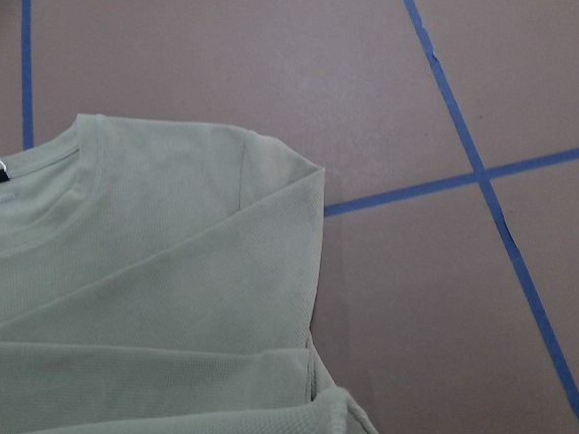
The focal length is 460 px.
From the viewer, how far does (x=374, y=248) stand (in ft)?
1.262

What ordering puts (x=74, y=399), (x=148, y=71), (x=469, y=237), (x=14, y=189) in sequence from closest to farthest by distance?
1. (x=74, y=399)
2. (x=469, y=237)
3. (x=14, y=189)
4. (x=148, y=71)

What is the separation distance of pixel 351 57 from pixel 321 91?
5.1 cm

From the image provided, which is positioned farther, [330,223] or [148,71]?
[148,71]

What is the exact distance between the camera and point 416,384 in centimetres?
34.2

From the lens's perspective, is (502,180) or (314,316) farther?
(502,180)

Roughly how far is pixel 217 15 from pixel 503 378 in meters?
0.432

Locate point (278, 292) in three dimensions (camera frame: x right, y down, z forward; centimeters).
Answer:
(-0.8, 6.1, 37.3)

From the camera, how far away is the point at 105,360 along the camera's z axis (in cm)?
35.8

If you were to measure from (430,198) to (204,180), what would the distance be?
19.9 cm

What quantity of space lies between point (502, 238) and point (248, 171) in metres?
0.223

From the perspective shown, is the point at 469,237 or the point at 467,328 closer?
the point at 467,328

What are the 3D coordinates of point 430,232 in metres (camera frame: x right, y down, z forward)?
(0.118, 0.013, 0.388)

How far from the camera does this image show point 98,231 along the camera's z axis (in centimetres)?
39.9

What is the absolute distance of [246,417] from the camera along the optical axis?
209 mm

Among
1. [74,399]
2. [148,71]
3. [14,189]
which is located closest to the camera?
[74,399]

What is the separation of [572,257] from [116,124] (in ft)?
1.370

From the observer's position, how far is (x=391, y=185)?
1.332 feet

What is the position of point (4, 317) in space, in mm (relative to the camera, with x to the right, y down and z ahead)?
(-229, 81, 374)

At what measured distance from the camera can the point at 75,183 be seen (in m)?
0.419

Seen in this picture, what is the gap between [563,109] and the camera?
42.8 cm

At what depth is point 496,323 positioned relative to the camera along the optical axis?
14.02 inches

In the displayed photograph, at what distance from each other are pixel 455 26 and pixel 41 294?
0.459m
